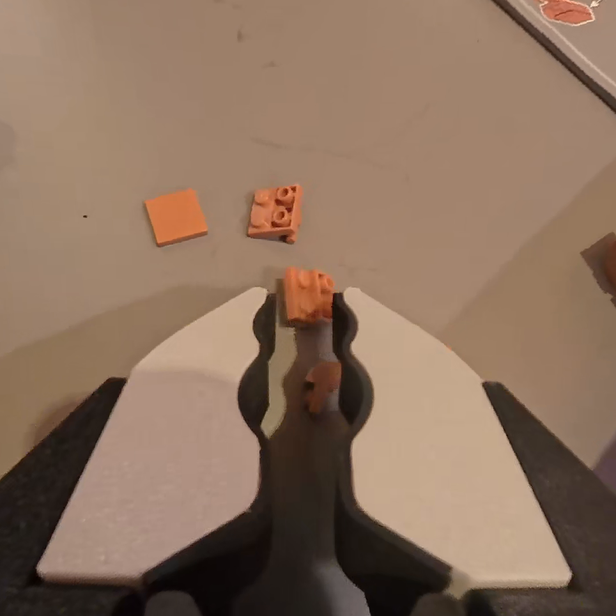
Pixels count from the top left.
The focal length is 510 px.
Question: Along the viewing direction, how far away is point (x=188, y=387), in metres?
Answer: approx. 0.092 metres

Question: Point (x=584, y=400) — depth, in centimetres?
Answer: approx. 15.8 centimetres

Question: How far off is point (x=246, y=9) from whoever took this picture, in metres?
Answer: approx. 0.197 metres

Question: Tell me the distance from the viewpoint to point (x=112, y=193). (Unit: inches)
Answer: approx. 6.5 inches

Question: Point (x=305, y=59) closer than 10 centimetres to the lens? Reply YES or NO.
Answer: NO

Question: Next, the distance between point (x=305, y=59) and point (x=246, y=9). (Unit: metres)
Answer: approx. 0.031 metres

